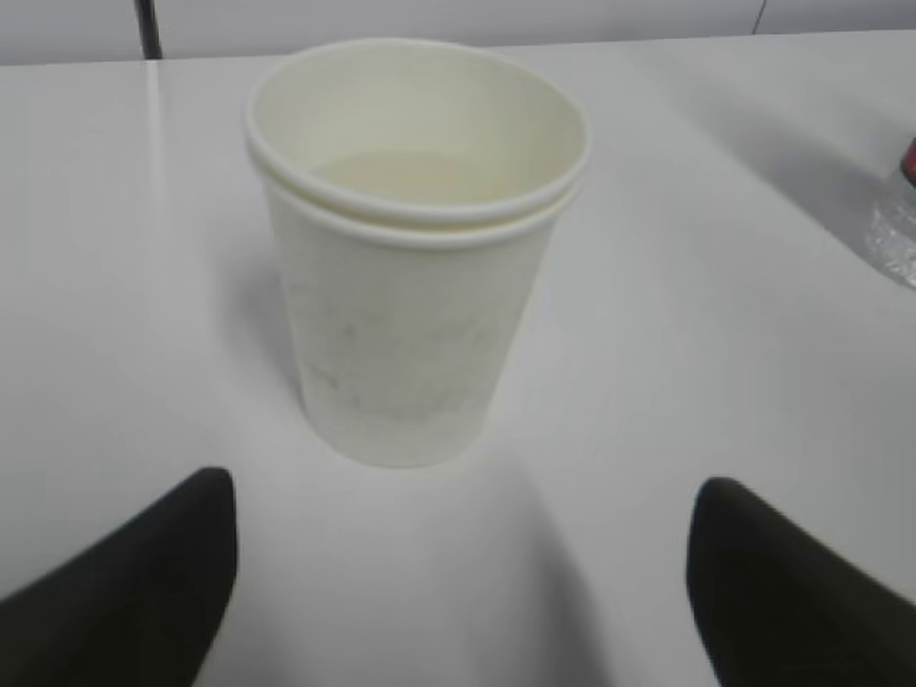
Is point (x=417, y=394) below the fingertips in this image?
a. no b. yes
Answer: a
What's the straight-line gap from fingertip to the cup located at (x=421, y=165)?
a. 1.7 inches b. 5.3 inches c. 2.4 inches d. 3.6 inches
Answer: d
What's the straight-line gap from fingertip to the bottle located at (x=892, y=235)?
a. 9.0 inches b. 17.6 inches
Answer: a
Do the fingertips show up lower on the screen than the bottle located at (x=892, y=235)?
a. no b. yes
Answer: b
